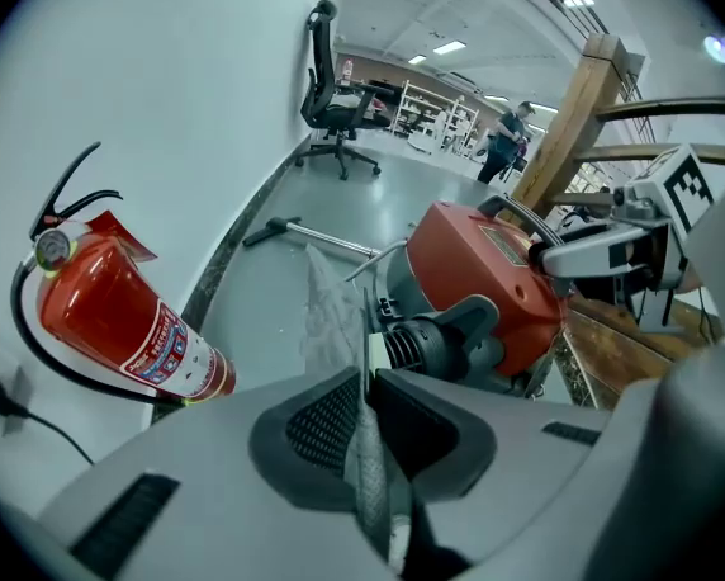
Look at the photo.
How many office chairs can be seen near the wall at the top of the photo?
There is one office chair.
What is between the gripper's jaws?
A thin, greyish, sheet-like item
For this image, determine the depth of the spot at pixel (474, 253). In centimeters, please. Leave out the unit.
13.7
I'd like the distance from the camera to the spot at pixel (531, 226). In centimeters, please. Leave out the unit.
15.3
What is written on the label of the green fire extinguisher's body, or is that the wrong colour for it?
The fire extinguisher is red, not green.
What's the z-distance of the spot at pixel (456, 194) from the camera? In centimeters, please. Leave out the unit.
161.9
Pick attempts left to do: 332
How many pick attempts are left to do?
There are 332 pick attempts left to do.
Okay, the spot at pixel (219, 154) versus the black hose port located at (436, 344): which one's closer to the camera?
black hose port located at (436, 344)
